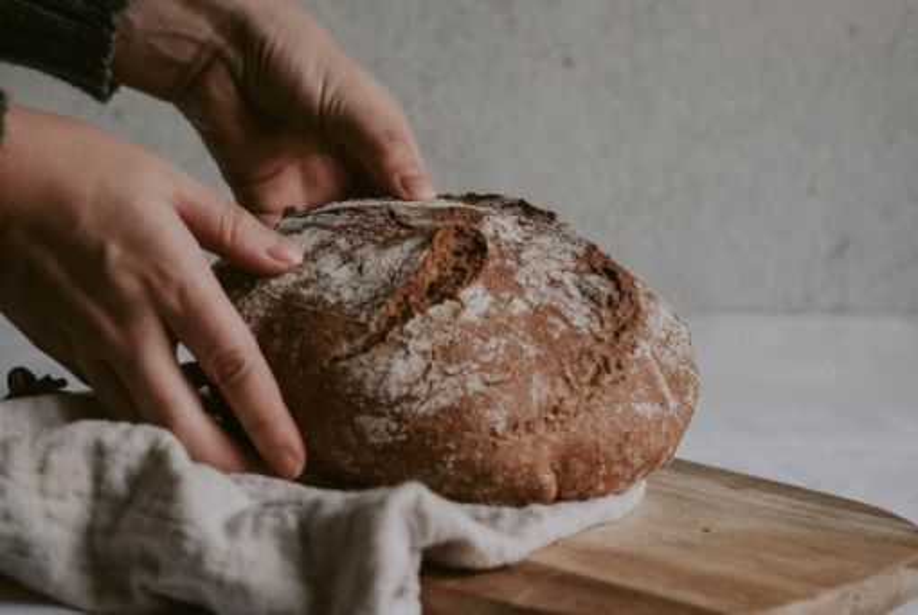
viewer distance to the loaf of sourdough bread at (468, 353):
80.0 cm.
